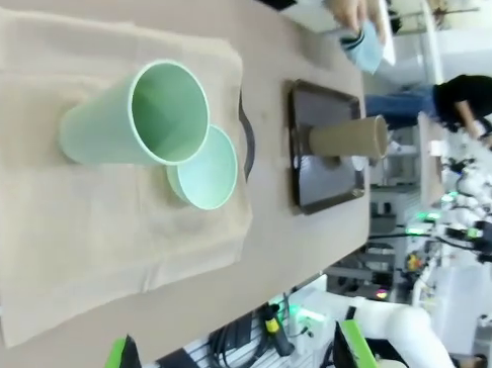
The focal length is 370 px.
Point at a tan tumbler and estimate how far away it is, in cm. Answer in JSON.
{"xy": [359, 136], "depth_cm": 69.3}
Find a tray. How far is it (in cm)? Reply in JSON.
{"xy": [323, 182], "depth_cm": 85.2}
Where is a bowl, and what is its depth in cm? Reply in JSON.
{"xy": [205, 180], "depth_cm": 50.7}
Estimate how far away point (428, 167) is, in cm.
204.6
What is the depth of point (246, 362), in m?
0.900
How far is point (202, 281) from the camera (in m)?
0.567
